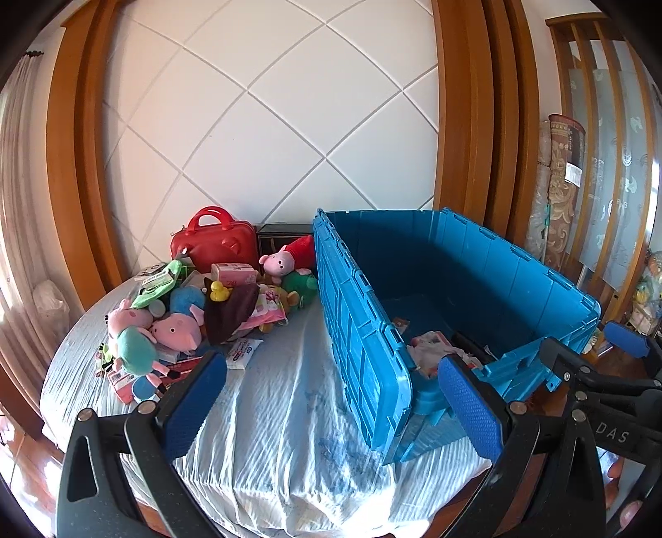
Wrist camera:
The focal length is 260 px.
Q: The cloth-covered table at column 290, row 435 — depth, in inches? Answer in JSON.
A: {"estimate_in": 15.8}
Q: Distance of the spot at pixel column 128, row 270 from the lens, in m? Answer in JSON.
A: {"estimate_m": 1.000}
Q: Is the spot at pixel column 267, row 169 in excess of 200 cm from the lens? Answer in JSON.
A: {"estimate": false}
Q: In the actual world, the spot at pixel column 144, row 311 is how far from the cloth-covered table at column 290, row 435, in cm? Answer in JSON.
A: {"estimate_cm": 43.4}
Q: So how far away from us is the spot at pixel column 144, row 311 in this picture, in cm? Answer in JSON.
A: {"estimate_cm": 48.6}
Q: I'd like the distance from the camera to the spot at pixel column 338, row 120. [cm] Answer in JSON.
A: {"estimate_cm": 77.3}
